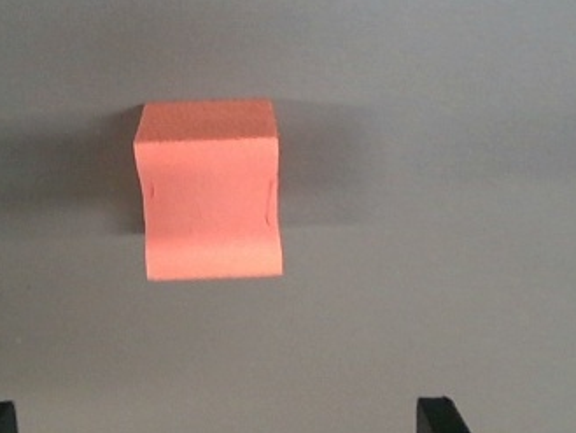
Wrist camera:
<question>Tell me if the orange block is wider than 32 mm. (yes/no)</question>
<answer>Yes</answer>
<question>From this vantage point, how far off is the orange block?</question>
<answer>280 mm</answer>
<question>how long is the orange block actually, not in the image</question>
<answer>80 mm</answer>
